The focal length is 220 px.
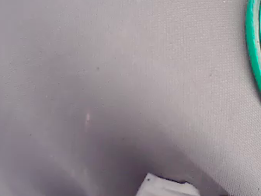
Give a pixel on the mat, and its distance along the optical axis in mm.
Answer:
(123, 36), 77 mm

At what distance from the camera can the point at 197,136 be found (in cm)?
7.6

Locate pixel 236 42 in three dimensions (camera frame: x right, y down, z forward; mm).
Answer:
(38, -20, 71)

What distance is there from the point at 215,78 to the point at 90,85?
1.77 inches

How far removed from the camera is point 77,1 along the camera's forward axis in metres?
0.079

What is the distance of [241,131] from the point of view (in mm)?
73

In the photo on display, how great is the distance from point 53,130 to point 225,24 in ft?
0.261

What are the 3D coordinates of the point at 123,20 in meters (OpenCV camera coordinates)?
(-0.003, -0.028, 0.077)

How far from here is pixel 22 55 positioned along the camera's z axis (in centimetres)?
8.5

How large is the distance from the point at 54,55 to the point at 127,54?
0.030 meters

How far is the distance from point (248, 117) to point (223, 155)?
0.056ft

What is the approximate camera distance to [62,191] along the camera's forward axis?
0.087m

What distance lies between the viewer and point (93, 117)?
81mm

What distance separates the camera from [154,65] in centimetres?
7.6

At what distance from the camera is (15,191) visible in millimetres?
94

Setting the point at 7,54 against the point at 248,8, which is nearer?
the point at 248,8
